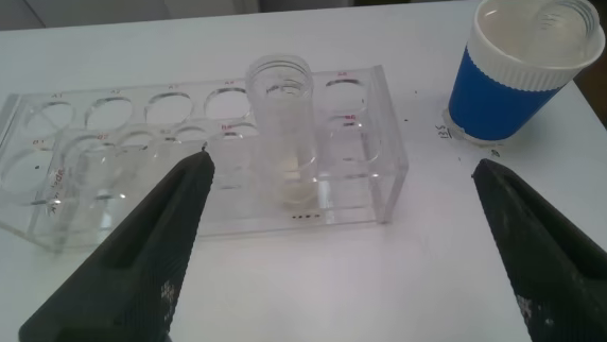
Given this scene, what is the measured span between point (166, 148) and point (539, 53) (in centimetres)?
23.4

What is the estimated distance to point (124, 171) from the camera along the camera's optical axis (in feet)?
0.701

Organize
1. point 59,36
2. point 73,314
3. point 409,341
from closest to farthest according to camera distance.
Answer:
1. point 73,314
2. point 409,341
3. point 59,36

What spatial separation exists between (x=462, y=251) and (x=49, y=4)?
1336 millimetres

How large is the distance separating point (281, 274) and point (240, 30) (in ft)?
0.800

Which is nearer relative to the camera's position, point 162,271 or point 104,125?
point 162,271

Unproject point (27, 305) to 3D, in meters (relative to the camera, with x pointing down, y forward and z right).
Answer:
(0.084, 0.216, -0.173)

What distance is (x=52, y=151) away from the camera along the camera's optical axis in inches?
8.02

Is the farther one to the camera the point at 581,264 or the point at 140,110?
the point at 140,110

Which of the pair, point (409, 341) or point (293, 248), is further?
point (293, 248)

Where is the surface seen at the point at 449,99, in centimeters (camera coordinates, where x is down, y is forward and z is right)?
(-6.2, 29.6, 12.7)

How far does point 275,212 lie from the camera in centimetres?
24.2

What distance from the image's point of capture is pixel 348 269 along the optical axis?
22.2 cm

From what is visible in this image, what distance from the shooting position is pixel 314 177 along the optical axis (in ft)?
0.685

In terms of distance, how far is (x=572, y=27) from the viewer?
0.207 m

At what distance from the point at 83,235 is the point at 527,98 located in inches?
12.22

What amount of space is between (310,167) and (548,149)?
0.200 metres

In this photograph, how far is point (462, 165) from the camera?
0.260 meters

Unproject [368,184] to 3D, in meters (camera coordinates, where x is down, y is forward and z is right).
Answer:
(0.010, 0.248, 0.047)

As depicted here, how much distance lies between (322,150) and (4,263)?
22.3 cm

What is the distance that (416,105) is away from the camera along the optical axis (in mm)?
292

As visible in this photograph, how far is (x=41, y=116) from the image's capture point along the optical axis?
21.3cm

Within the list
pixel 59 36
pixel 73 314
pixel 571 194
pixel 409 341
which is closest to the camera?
pixel 73 314
